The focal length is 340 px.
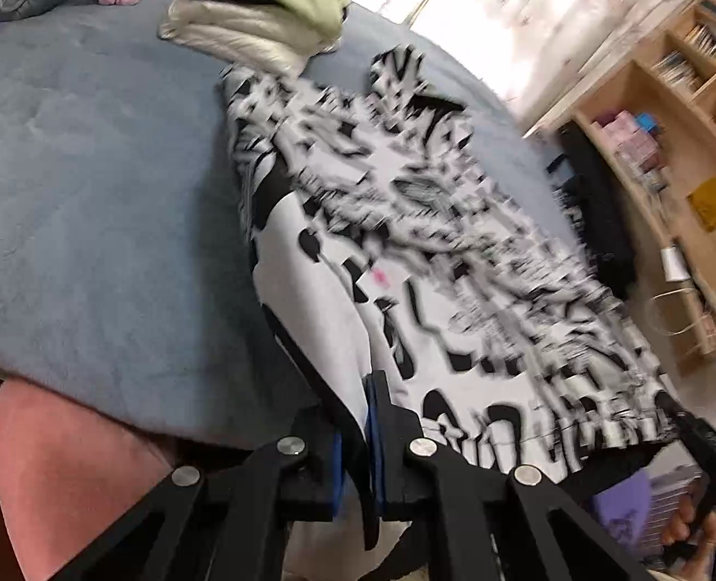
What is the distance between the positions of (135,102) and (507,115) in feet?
4.35

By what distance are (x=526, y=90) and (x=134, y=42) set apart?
1.64 m

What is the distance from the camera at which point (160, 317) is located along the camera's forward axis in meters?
0.21

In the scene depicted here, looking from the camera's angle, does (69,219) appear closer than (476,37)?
Yes

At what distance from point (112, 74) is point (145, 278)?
337mm

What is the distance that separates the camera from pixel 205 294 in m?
0.24

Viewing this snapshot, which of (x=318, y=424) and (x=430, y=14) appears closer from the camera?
(x=318, y=424)

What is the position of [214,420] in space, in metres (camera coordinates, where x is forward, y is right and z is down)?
(0.197, -0.093, 0.084)

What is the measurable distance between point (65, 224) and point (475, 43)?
172.8 centimetres

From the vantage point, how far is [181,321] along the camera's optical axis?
0.22 metres

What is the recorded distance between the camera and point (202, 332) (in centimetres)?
22.1

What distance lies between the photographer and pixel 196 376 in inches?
8.03

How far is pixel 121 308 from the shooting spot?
0.20m

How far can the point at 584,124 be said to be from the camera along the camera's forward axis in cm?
117.8

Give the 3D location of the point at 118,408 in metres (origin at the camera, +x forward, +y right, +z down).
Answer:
(0.166, -0.148, 0.073)

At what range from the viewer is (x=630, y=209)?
113.0 cm
